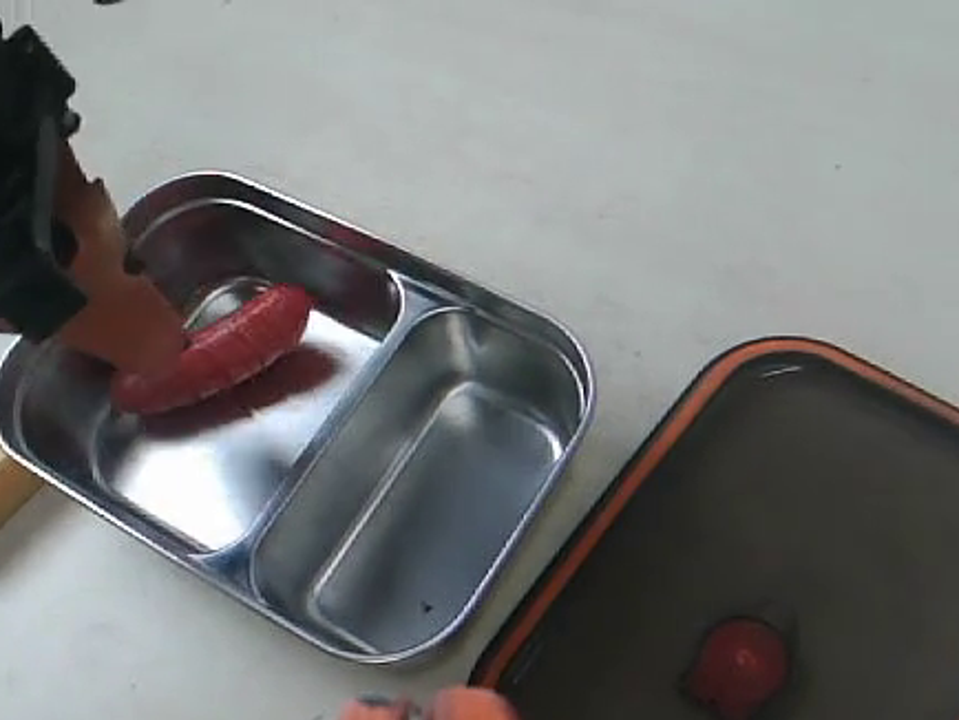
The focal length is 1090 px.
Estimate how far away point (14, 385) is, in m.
0.435
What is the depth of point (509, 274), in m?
0.488
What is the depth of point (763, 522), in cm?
41.8
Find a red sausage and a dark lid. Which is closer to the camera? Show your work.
Red sausage: at (255, 336), depth ≈ 45.9 cm
Dark lid: at (761, 672), depth ≈ 38.0 cm
Compare the depths: 38.0 < 45.9
Answer: dark lid
